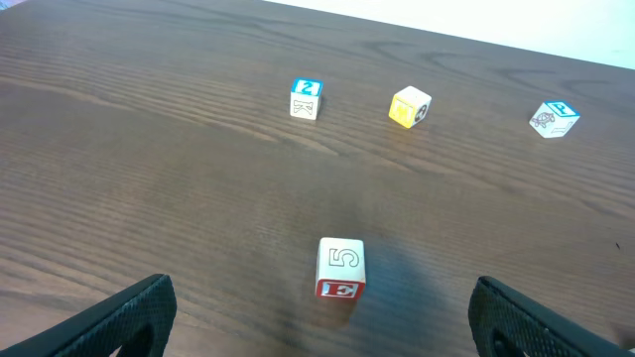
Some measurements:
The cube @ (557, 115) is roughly 4.1 cm across.
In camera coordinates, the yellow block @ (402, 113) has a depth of 35.1 cm.
